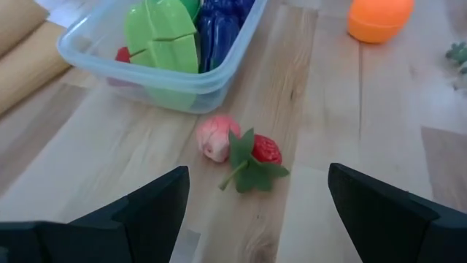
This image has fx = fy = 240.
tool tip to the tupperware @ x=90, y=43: 0.152 m
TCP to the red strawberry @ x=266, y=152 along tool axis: 0.026 m
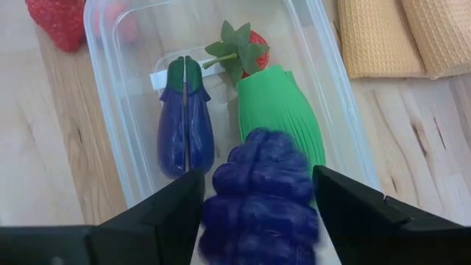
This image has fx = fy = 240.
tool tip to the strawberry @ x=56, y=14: 0.146 m
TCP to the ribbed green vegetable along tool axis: 0.031 m
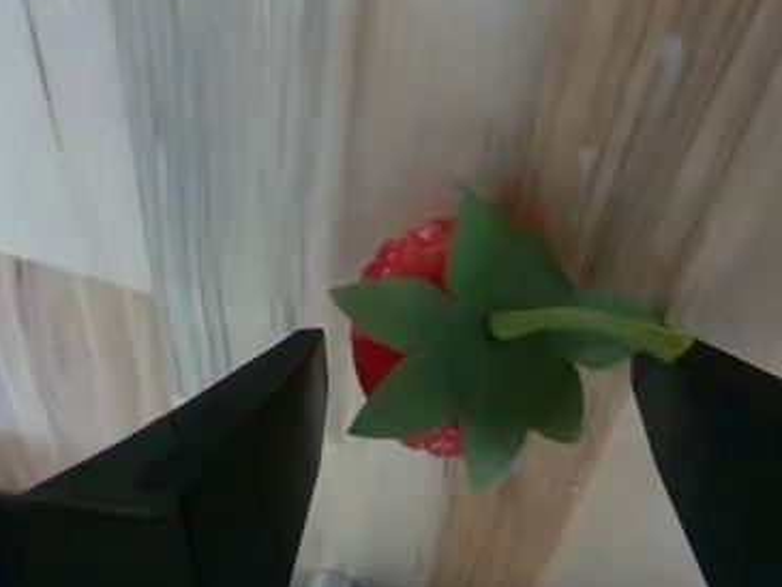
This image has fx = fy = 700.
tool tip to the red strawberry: 0.026 m
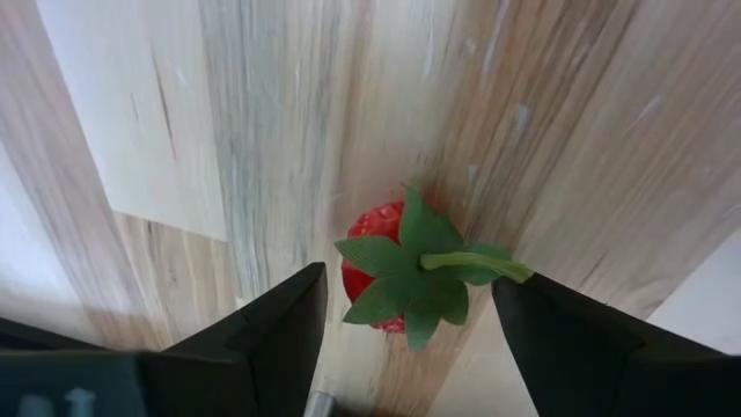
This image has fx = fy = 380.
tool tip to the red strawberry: 0.027 m
